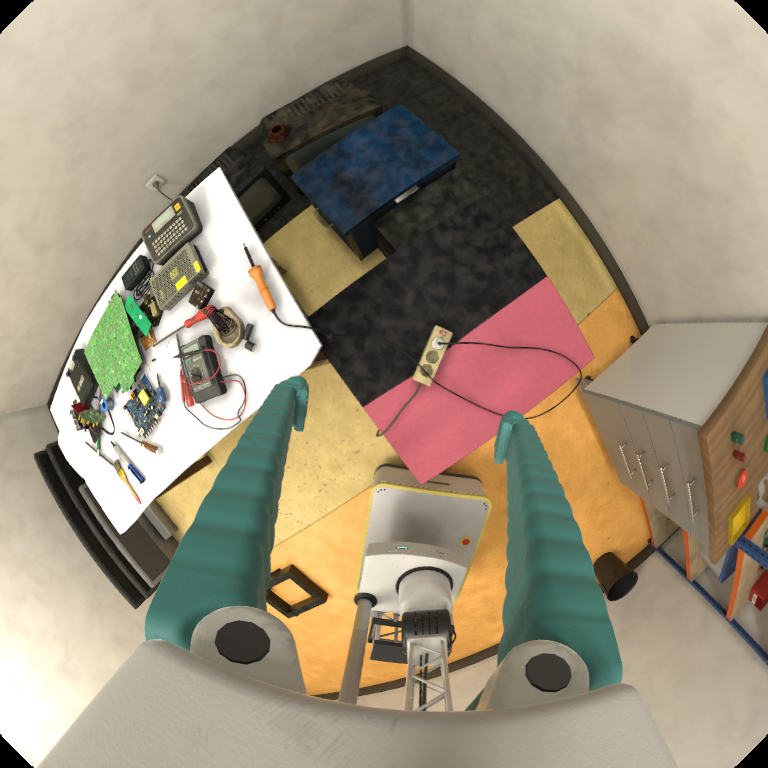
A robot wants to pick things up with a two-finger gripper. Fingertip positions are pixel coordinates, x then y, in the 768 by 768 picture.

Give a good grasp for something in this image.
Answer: [[260, 305], [277, 287]]

